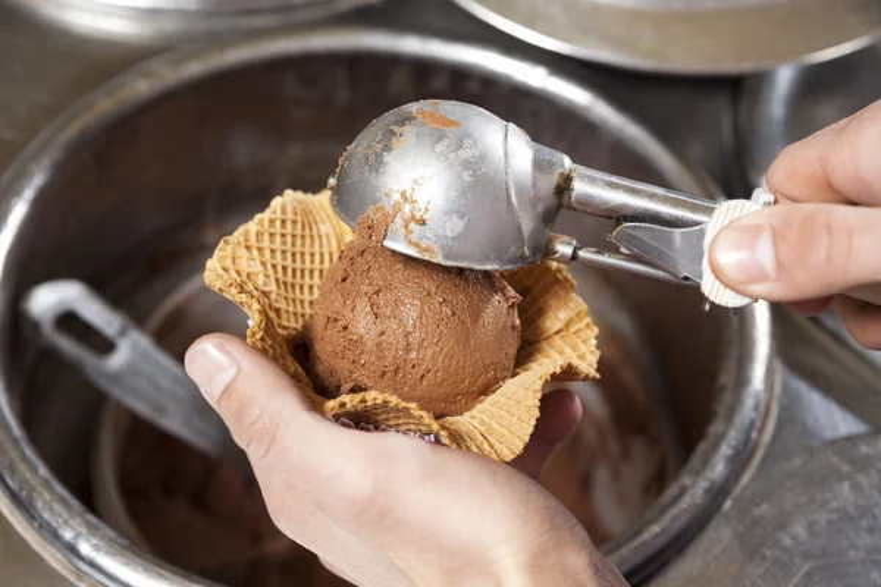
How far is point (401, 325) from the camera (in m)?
0.370
